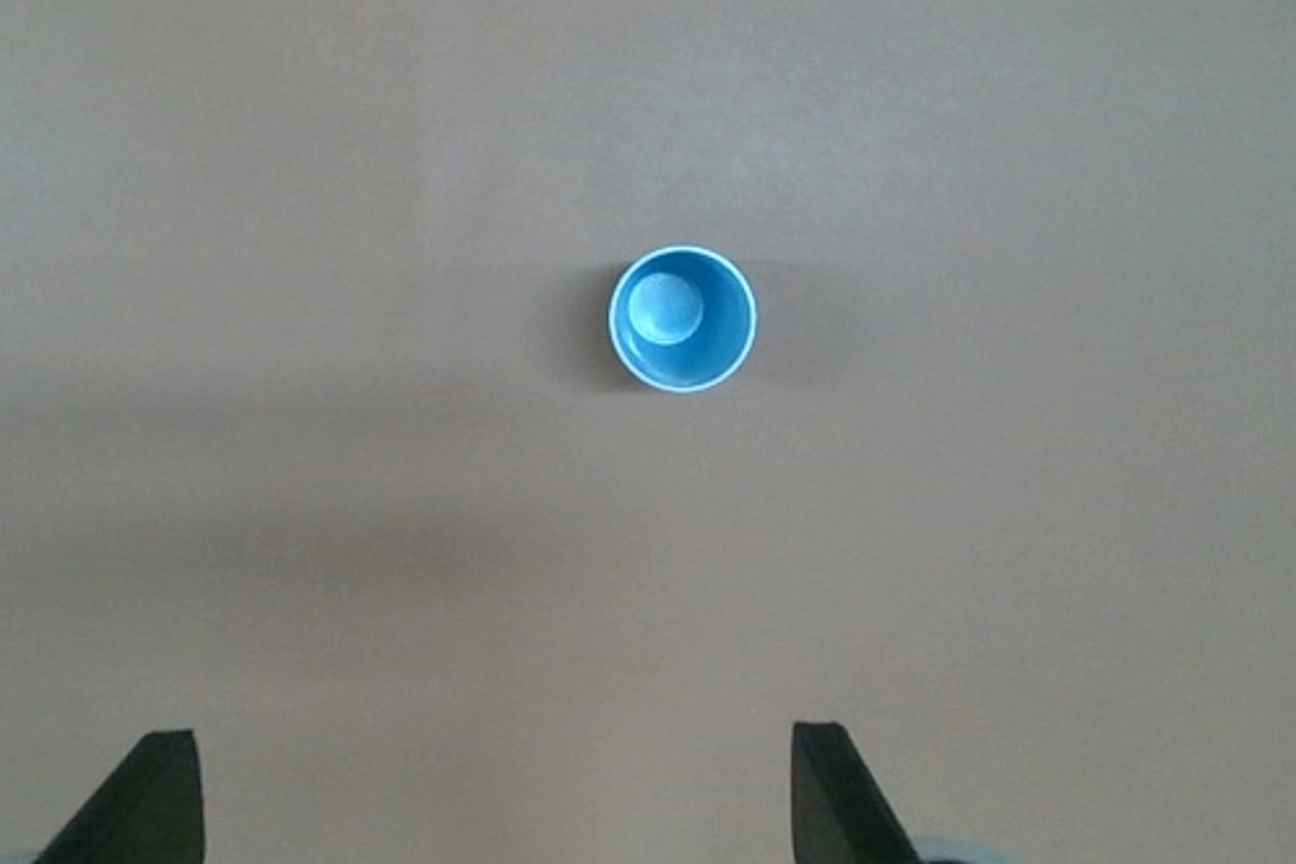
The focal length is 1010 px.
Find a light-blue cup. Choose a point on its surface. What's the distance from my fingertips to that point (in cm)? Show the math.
Where the fingertips would meet: pixel (497, 743), depth ≈ 16.4 cm
Light-blue cup: pixel (680, 308), depth ≈ 62.0 cm
Ahead = object depth - fingertip depth = 62.0 - 16.4 = 45.6 cm
Right of the fingertips ≈ 8.3 cm
Down from the fingertips ≈ -10.1 cm
Straight-line distance = sqrt(ahead^2 + right^2 + down^2) = sqrt(45.6^2 + 8.3^2 + (-10.1)^2) = 47.4 cm
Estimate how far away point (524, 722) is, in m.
0.690
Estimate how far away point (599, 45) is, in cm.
62.8
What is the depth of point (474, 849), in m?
0.704
